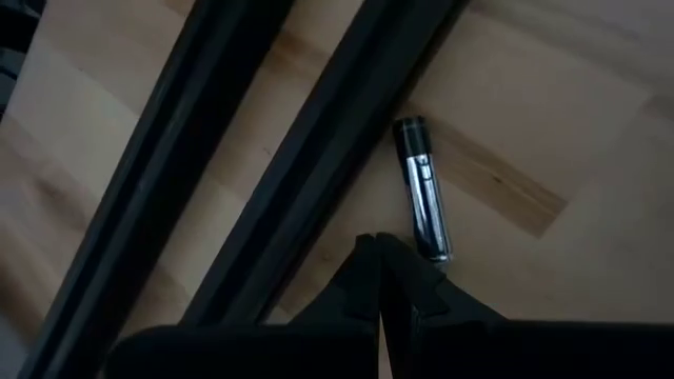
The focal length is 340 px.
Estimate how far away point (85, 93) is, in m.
0.16
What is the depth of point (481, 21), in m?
0.10
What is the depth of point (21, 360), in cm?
17.5
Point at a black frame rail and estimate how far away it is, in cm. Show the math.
Location: (305, 167)
Endpoints: (284, 138), (348, 178)
Apparent size = √((348 - 284)² + (178 - 138)²) = 75 px
Physical size ≈ 2.2 cm
Distance from the camera = focal length × physical size / apparent size = 340 × 2.2 / 75 = 10.0 cm
